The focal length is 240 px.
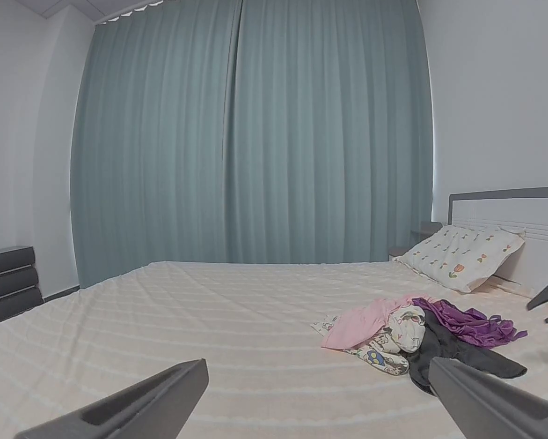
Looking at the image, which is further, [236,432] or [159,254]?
[159,254]

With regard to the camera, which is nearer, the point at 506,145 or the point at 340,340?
the point at 340,340

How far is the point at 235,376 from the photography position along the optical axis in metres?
0.446

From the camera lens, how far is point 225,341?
594 mm

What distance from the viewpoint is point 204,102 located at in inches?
75.30

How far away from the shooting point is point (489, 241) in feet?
2.651

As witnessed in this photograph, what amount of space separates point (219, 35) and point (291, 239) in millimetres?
1867

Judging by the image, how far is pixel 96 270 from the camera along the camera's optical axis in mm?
2180

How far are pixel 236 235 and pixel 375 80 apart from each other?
1655 mm

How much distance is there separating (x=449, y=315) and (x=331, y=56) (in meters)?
2.018

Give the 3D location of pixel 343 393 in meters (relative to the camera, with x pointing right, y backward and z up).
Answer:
(0.119, -0.368, -0.322)

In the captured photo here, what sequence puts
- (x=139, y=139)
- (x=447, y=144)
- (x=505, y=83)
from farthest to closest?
(x=139, y=139) > (x=447, y=144) > (x=505, y=83)

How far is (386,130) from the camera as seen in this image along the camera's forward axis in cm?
170.8

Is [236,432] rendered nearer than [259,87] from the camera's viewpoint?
Yes

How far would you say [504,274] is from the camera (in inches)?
31.23

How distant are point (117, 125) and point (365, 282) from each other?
2.433 metres

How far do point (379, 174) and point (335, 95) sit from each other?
706 millimetres

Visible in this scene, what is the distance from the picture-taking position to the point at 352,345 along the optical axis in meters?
0.493

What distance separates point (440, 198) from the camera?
1.530m

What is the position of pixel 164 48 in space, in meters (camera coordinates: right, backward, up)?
(-1.047, -1.955, 1.571)

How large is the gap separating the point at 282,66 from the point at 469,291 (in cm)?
199.1

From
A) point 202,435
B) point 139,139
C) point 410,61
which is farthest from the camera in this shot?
point 139,139

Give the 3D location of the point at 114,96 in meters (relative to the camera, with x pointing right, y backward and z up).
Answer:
(-1.552, -2.044, 1.184)
